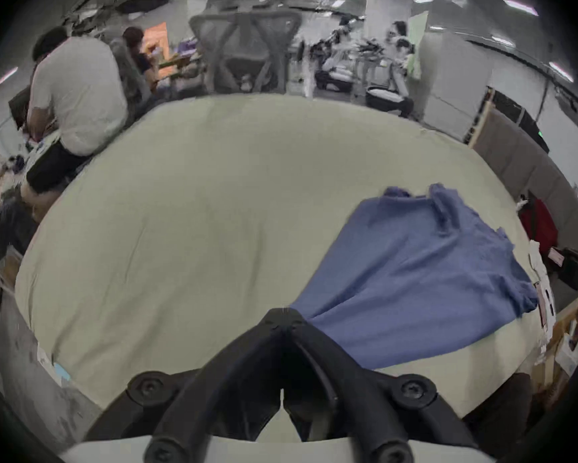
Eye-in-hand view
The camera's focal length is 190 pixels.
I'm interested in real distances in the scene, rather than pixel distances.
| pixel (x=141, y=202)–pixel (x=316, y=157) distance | 16.3 inches. |
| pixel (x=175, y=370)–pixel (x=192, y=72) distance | 70.6 inches. |
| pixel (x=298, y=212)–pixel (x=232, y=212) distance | 4.5 inches. |
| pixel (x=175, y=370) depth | 6.4 inches. |
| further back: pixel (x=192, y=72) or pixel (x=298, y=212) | Pixel (x=192, y=72). |
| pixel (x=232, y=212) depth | 12.5 inches. |
